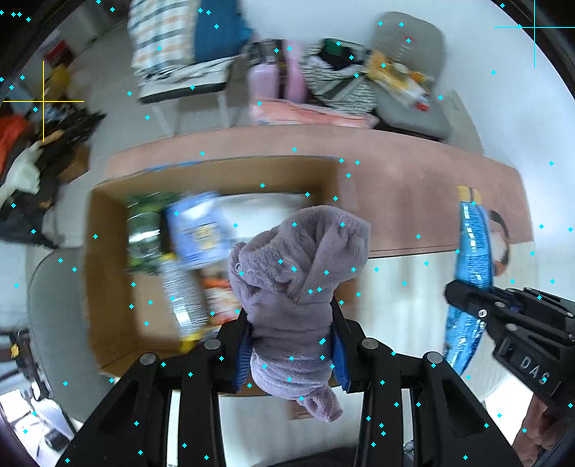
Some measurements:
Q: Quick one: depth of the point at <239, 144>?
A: 34 centimetres
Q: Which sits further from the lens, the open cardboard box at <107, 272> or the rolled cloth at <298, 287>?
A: the open cardboard box
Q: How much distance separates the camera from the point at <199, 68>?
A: 62 centimetres
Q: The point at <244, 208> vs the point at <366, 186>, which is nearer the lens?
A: the point at <244, 208>
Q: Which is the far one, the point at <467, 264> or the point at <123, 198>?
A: the point at <123, 198>
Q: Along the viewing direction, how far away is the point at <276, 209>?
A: 27 centimetres
